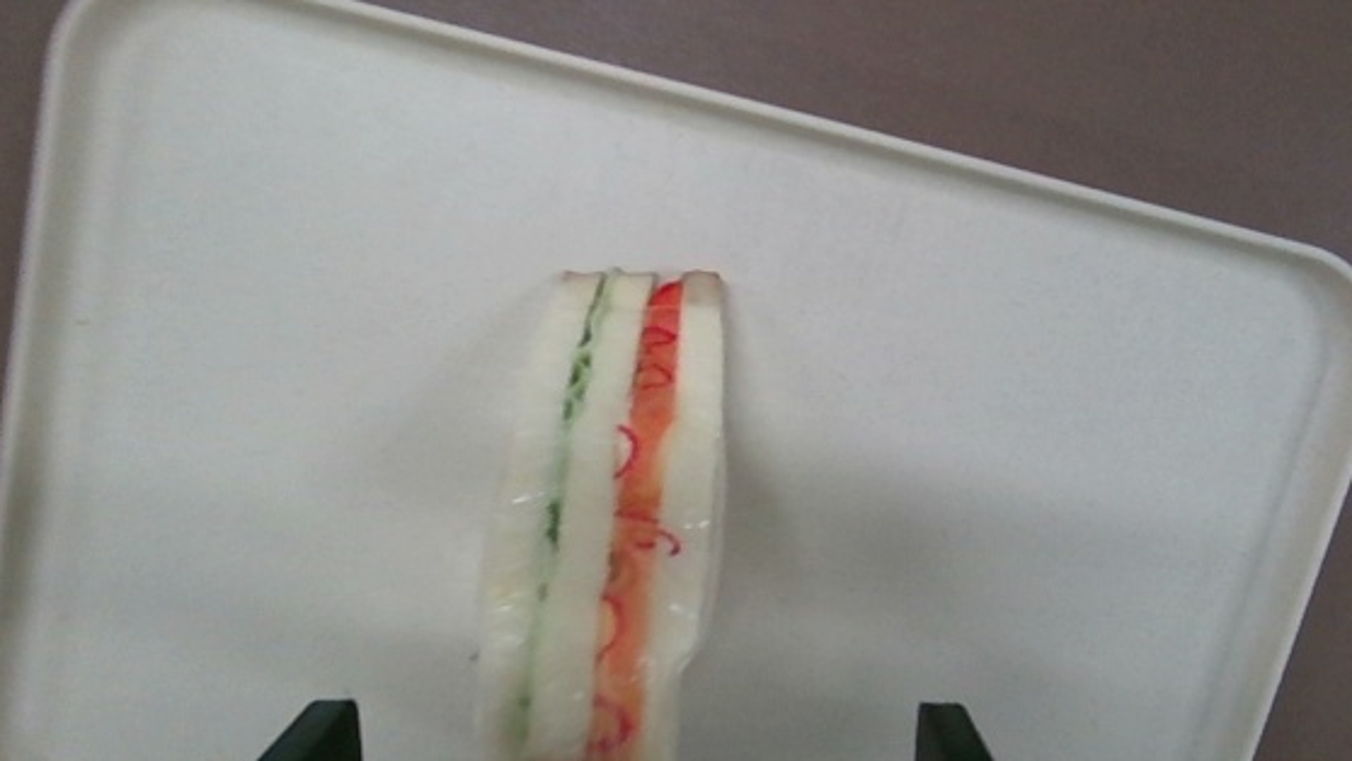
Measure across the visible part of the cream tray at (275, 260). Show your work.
True size ≈ 38.7 cm
Opposite edges: (7, 385), (1271, 704)
Size in the image = √((1271 − 7)² + (704 − 385)²) = 1304 px
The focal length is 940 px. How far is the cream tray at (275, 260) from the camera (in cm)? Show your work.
Depth = focal length × true size / size in the image = 940 × 38.7 / 1304 = 27.9 cm
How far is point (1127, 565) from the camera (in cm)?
28.6
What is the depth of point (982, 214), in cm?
26.9
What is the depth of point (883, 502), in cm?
28.1
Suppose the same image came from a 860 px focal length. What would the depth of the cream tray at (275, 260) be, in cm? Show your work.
Depth = focal length × true size / size in the image = 860 × 38.7 / 1304 = 25.5 cm
